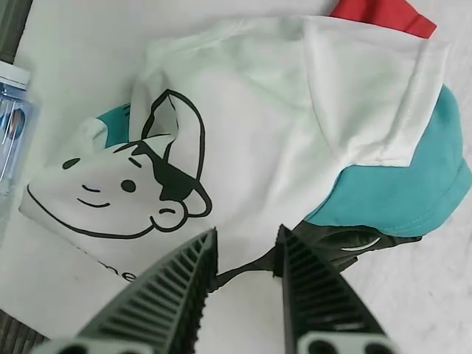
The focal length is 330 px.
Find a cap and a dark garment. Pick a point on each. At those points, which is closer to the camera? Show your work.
Cap: pixel (13, 77), depth ≈ 30.5 cm
Dark garment: pixel (340, 243), depth ≈ 23.5 cm
Compare the depths: 23.5 < 30.5
Closer to the camera: dark garment
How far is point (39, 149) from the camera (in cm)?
33.6
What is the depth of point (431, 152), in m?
0.202
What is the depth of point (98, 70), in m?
0.322
